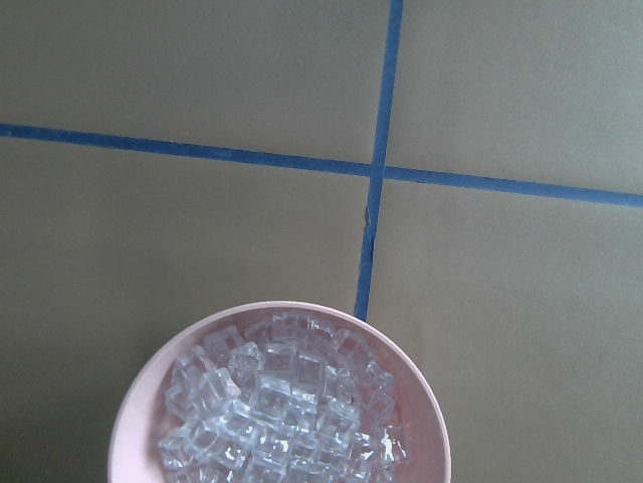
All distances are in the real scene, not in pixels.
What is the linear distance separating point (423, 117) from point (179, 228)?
21.3cm

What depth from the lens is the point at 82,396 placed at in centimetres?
36.8

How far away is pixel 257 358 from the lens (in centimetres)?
31.4

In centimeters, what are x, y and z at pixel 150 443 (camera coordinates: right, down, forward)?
(-11.6, 13.7, 31.2)

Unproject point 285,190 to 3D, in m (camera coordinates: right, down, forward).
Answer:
(-0.029, -0.039, 0.369)

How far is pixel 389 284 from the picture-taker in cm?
37.1

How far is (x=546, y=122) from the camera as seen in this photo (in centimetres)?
37.2

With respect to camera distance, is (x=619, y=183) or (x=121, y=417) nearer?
(x=121, y=417)

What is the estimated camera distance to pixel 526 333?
0.375 metres

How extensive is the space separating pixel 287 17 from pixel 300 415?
0.977 feet

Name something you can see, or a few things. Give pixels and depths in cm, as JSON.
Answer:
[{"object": "pink bowl", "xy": [142, 404], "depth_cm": 29.3}]

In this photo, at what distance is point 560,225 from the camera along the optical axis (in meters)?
0.374

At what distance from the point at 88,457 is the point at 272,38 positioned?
36.2 cm

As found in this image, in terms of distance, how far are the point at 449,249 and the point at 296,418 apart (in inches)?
6.87

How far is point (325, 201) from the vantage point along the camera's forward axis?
1.212 ft

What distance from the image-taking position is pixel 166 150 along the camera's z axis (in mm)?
366

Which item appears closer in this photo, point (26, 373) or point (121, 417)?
point (121, 417)

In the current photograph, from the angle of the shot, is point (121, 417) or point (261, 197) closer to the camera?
point (121, 417)
